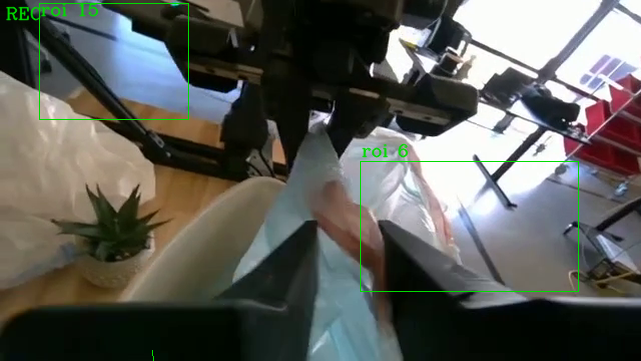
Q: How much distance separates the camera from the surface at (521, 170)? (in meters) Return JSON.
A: {"answer_m": 3.61}
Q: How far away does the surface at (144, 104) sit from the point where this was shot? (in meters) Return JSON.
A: {"answer_m": 0.73}
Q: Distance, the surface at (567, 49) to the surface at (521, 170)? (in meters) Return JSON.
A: {"answer_m": 1.33}
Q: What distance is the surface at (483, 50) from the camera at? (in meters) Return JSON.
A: {"answer_m": 3.44}
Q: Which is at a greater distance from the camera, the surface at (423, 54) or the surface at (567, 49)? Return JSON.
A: {"answer": "surface at (567, 49)"}
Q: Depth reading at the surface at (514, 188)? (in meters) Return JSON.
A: {"answer_m": 3.23}
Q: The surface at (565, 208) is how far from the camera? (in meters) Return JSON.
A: {"answer_m": 3.29}
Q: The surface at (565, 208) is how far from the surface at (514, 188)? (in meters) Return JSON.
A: {"answer_m": 0.61}
